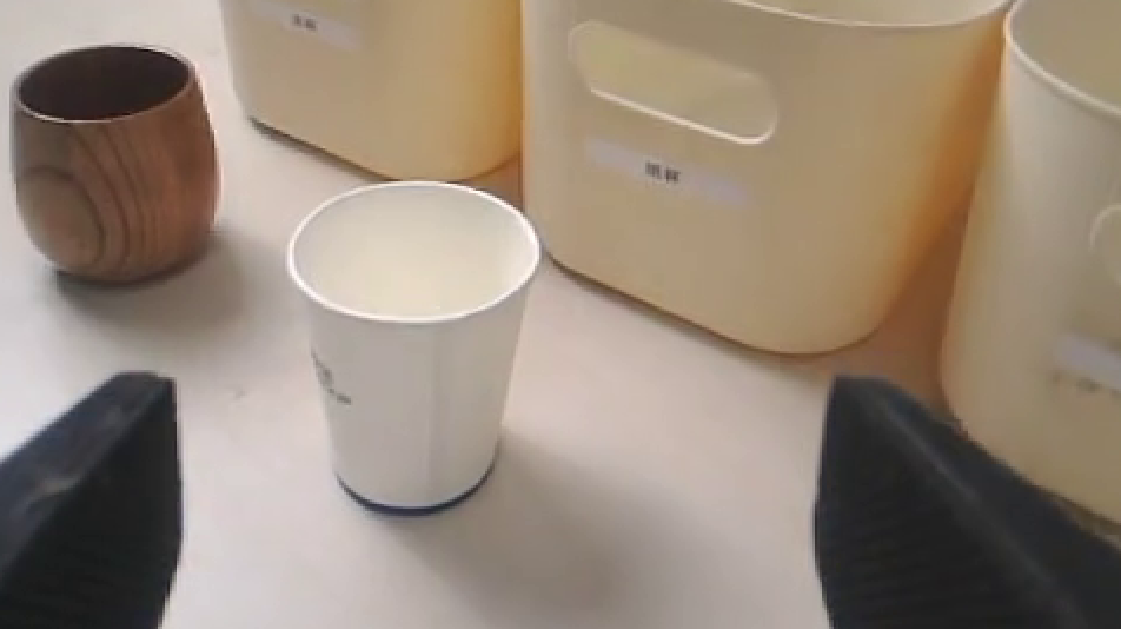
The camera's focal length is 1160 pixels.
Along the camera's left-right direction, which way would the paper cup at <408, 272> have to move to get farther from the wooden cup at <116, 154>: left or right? Right.
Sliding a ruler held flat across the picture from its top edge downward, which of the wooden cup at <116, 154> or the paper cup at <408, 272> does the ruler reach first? The wooden cup.
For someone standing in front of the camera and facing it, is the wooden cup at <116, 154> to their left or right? Right.
